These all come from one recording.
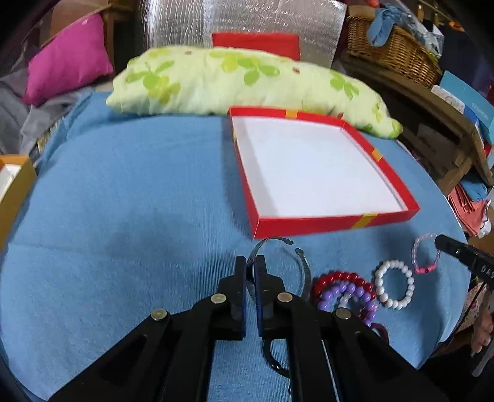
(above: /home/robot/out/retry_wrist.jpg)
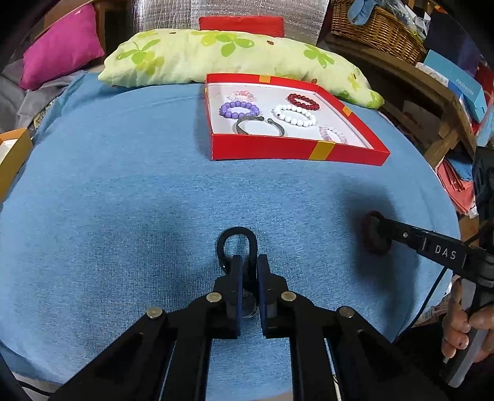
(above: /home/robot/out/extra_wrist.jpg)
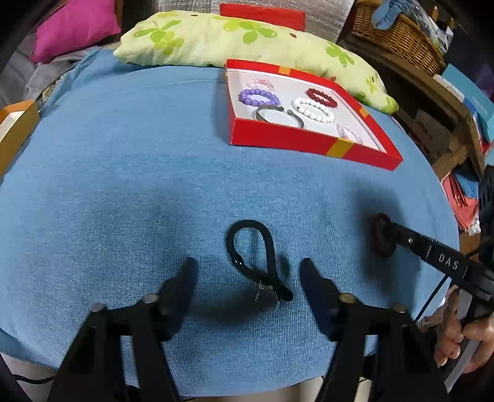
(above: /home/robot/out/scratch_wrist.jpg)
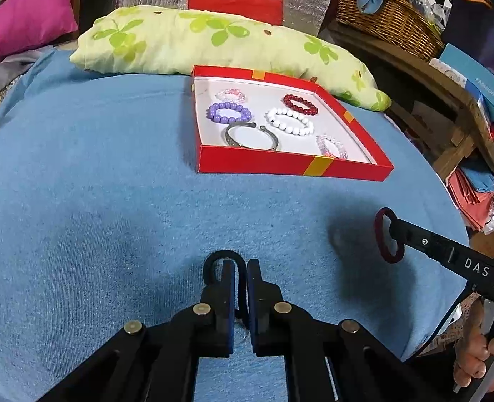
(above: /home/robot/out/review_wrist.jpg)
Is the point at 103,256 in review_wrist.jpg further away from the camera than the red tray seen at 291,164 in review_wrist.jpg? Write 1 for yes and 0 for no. 0
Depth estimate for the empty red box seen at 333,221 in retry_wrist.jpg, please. 171 millimetres
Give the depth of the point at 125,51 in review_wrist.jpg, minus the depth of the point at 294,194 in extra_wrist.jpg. 115 millimetres
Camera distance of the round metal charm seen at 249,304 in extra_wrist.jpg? 119 millimetres
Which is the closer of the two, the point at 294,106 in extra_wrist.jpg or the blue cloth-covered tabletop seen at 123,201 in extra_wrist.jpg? The blue cloth-covered tabletop seen at 123,201 in extra_wrist.jpg
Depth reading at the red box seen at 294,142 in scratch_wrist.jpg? 185 millimetres
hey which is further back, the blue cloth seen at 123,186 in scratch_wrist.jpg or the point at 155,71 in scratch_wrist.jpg The point at 155,71 in scratch_wrist.jpg
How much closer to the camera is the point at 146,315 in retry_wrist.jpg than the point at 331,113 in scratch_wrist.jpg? 132 millimetres
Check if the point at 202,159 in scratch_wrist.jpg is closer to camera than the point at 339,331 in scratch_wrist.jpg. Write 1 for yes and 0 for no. 0
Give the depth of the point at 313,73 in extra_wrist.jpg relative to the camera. 351 millimetres
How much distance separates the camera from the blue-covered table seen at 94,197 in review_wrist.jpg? 161 millimetres
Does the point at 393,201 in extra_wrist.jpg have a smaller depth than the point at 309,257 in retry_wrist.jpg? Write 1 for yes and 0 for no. 0
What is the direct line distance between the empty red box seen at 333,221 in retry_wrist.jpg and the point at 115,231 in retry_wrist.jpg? 225 millimetres
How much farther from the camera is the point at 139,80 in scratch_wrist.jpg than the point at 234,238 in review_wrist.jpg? 91 millimetres
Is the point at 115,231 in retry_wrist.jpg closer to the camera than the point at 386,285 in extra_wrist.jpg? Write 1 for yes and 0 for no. 0
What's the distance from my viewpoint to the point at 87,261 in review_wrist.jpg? 128 millimetres
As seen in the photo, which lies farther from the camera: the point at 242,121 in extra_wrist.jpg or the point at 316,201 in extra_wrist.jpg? The point at 242,121 in extra_wrist.jpg
